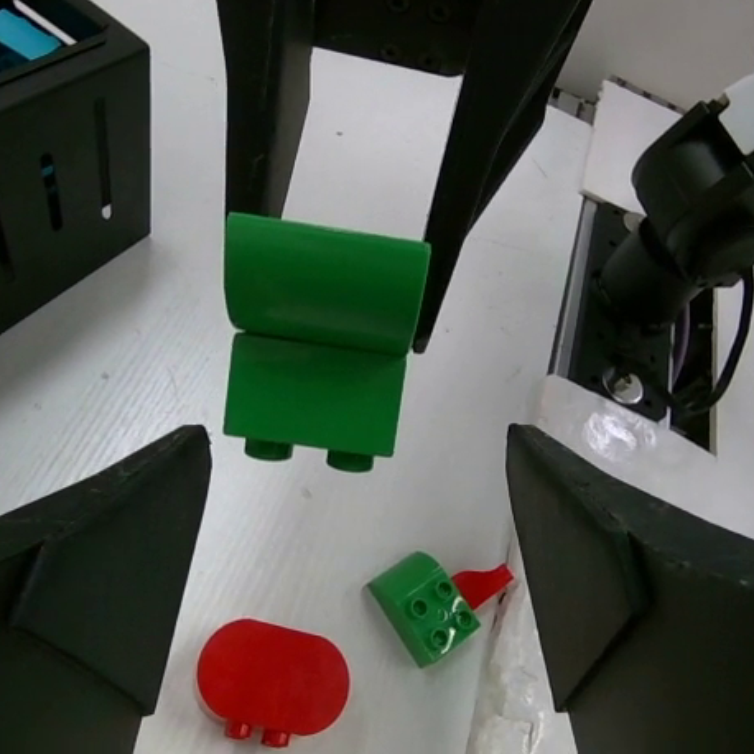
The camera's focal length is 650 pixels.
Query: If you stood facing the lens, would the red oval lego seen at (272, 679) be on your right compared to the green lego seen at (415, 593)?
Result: Yes.
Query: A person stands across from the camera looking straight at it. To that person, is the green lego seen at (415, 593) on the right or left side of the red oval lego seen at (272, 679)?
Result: Left.
